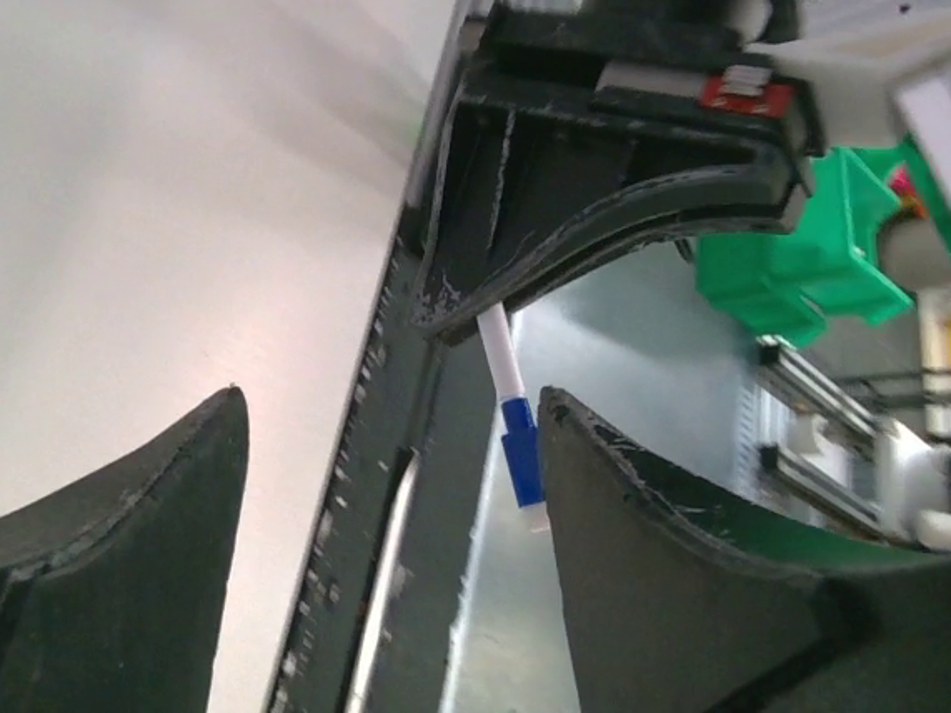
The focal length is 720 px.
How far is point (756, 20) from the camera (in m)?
0.197
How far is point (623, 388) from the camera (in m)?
0.639
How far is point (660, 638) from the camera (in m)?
0.078
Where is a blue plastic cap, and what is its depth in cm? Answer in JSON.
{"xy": [512, 442], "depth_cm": 22.2}
